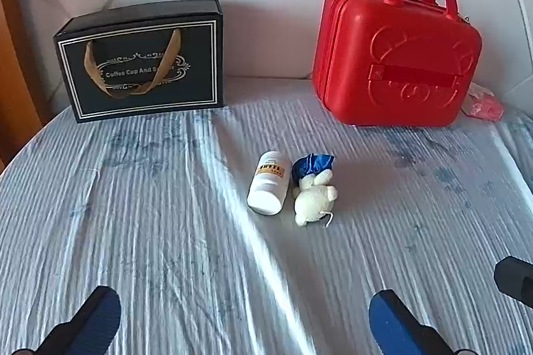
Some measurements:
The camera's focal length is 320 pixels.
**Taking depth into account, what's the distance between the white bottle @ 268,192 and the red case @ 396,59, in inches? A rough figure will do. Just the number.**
12

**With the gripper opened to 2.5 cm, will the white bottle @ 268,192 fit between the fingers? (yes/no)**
no

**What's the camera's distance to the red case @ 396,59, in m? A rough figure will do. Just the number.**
0.43

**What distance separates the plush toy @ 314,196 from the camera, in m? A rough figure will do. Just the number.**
0.38

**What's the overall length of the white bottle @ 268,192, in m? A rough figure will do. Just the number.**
0.09

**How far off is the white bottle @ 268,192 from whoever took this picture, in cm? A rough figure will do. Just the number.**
39

